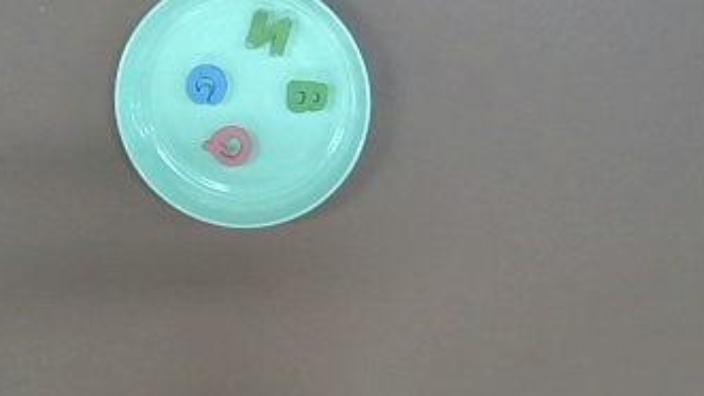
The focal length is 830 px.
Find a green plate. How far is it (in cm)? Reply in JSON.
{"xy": [241, 75], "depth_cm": 65.5}
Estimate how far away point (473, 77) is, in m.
0.653
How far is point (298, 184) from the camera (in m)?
0.665
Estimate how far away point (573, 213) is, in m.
0.674
